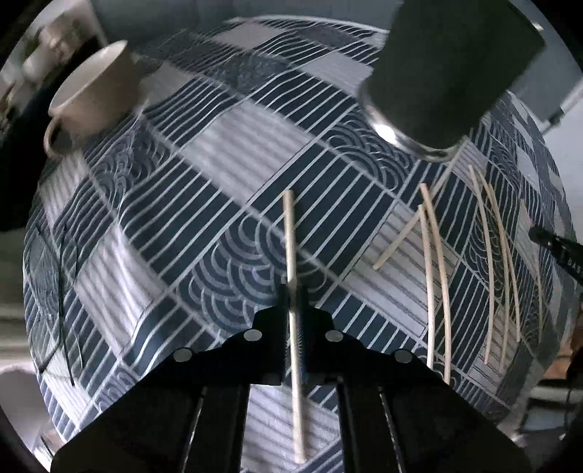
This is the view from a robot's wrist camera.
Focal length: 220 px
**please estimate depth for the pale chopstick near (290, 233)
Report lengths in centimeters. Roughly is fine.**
14

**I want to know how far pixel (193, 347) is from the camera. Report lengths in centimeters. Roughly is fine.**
12

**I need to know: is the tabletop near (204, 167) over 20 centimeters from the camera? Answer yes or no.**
no

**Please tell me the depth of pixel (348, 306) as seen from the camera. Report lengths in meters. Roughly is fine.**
0.13

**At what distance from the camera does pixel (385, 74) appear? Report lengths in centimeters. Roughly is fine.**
13

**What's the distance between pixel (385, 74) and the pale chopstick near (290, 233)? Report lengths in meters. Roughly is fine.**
0.15

